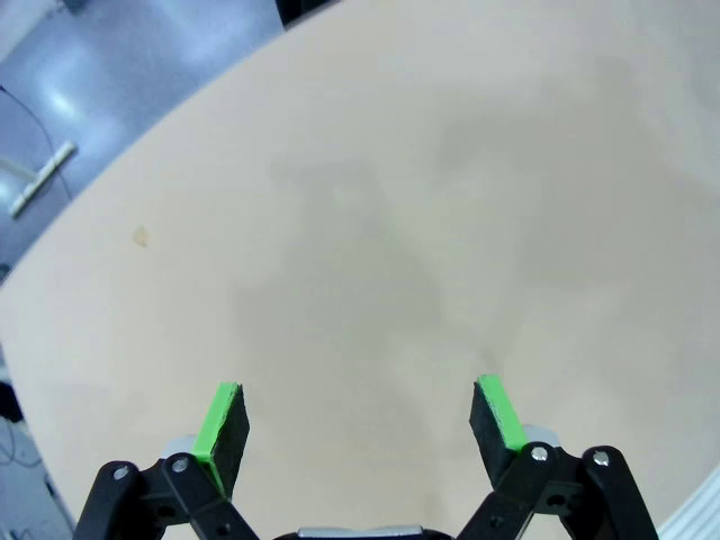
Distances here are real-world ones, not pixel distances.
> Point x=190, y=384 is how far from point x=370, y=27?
37.0 cm.
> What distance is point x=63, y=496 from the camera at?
31.5 cm.
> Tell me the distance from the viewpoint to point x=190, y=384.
31.6 cm.
